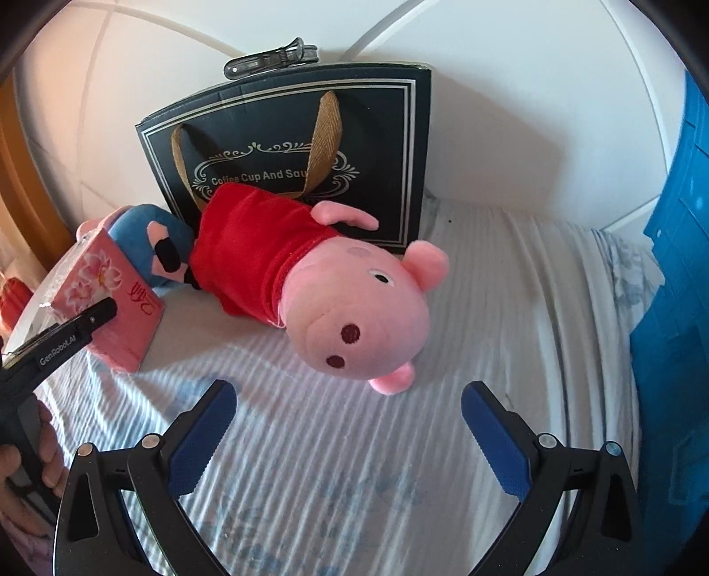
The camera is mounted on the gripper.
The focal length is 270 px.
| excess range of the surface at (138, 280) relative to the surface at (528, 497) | 6.3 in |
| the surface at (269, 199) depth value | 6.9 in |
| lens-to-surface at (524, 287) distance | 8.8 in |
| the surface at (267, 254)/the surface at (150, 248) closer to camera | the surface at (267, 254) |
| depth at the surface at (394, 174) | 7.8 in |
